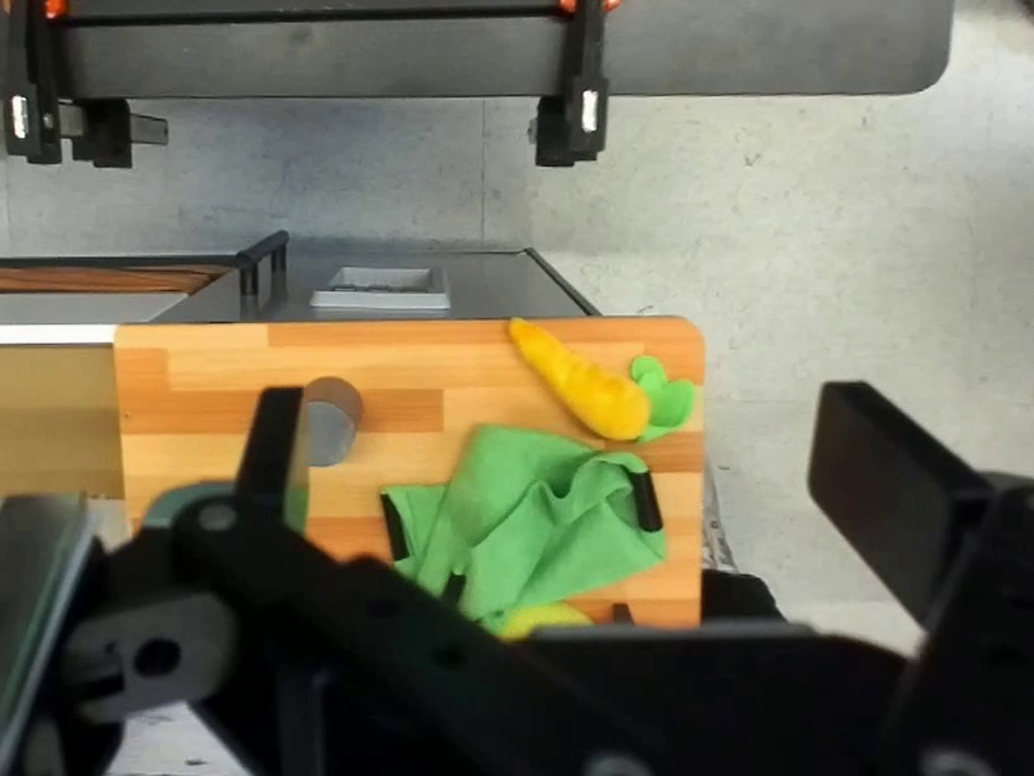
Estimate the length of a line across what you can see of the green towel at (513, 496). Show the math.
Actual span ≈ 12.3 cm
Opposite edges: (486, 426), (554, 601)
Span in pixels = √((554 - 486)² + (601 - 426)²) = 188 px
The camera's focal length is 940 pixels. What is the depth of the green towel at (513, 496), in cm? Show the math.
Depth = focal length · actual span / span in pixels = 940 · 12.3 / 188 = 61.5 cm
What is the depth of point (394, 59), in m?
0.47
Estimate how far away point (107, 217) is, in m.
1.18
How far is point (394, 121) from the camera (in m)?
1.14
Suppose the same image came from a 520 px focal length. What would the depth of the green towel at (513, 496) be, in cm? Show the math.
Depth = focal length · actual span / span in pixels = 520 · 12.3 / 188 = 34.0 cm
